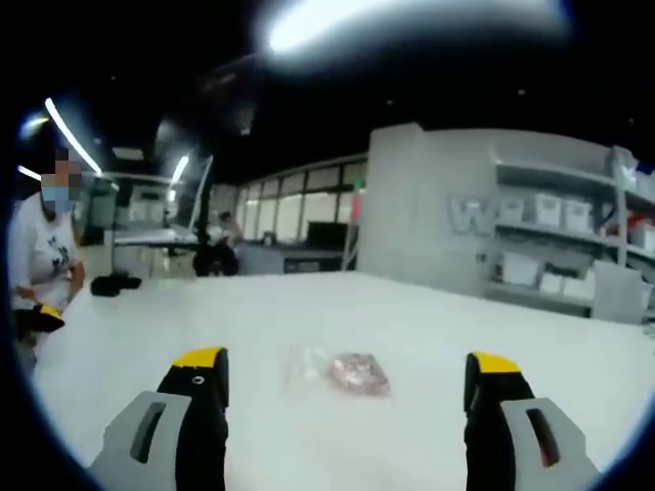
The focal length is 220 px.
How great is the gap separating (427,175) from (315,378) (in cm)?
264.3

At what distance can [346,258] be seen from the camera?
299.3 centimetres

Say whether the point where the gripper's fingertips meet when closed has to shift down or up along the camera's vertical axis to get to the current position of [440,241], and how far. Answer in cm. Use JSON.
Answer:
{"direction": "up", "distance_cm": 19.0}

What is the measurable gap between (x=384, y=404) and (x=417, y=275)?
2370 mm

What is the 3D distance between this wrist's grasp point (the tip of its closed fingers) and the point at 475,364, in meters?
0.072

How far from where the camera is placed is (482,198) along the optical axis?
1955mm

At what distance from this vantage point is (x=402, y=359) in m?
0.310

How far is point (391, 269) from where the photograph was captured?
2642 mm

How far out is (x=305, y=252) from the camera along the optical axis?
8.193 ft

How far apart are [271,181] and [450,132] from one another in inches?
157.52

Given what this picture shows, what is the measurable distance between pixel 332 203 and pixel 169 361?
12.476ft

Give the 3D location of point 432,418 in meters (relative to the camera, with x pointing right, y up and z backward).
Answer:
(0.101, -0.181, -0.170)

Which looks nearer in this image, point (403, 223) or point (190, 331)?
point (190, 331)

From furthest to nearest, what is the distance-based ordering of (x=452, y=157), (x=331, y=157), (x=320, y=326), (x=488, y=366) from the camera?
(x=331, y=157) > (x=452, y=157) > (x=320, y=326) > (x=488, y=366)

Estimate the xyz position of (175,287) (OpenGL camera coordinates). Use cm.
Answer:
(-45.2, -9.3, -46.4)

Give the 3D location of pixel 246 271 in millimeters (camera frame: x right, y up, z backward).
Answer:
(-1187, -224, -2552)

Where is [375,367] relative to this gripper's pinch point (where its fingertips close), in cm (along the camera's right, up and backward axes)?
(3.4, -9.5, -12.8)

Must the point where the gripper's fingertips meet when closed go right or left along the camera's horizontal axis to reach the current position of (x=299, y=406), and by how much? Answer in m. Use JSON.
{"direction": "left", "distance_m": 0.055}

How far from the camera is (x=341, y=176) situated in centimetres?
373.3

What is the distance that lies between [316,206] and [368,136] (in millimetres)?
1645

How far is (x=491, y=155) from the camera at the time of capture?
188.1 cm

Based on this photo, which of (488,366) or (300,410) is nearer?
(488,366)

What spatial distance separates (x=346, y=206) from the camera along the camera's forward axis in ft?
11.987

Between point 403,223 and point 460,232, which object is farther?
point 403,223

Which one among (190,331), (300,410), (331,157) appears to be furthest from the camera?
(331,157)

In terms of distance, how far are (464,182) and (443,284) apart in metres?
1.196

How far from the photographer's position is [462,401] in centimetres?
19.3
